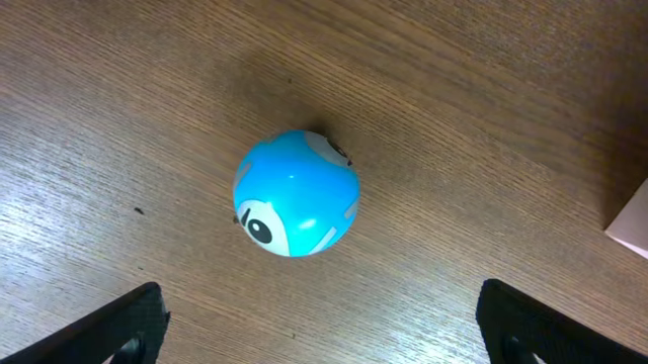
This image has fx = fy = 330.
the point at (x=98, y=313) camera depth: 2.9 in.
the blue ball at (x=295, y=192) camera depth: 5.4 in.
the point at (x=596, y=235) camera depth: 8.2 in.
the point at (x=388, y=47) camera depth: 7.1 in.
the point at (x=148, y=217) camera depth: 7.6 in.
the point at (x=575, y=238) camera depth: 8.2 in.
